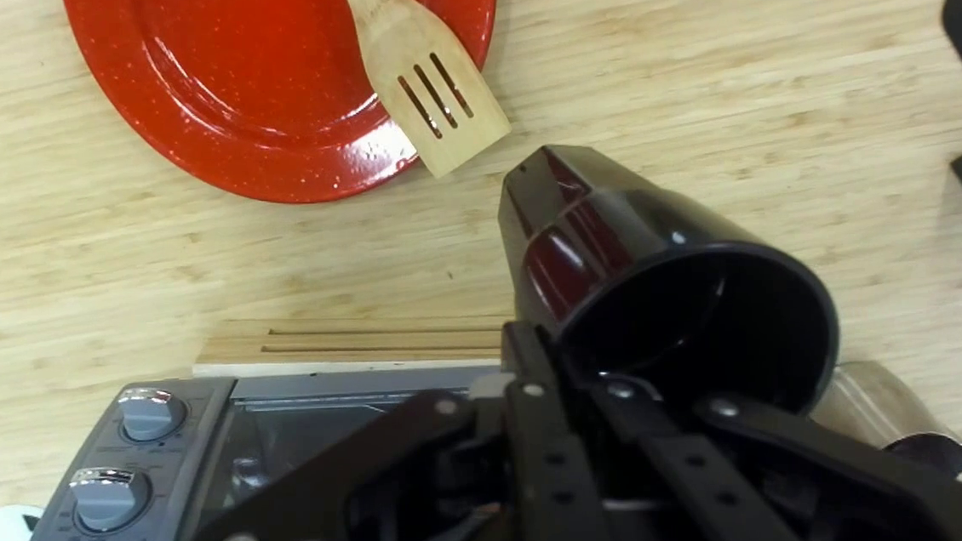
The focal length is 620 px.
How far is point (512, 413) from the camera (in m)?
0.118
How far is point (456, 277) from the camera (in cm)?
47.9
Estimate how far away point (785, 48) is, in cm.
40.1
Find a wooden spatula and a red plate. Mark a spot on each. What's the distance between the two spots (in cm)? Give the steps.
Wooden spatula: pixel (438, 100), depth ≈ 39.4 cm
Red plate: pixel (222, 58), depth ≈ 40.4 cm
Difference across the image ≈ 14.2 cm
Depth difference = 40.4 - 39.4 = 1.0 cm
Total distance = √(difference across the image² + depth difference²) = √(14.2² + 1.0²) = 14.2 cm
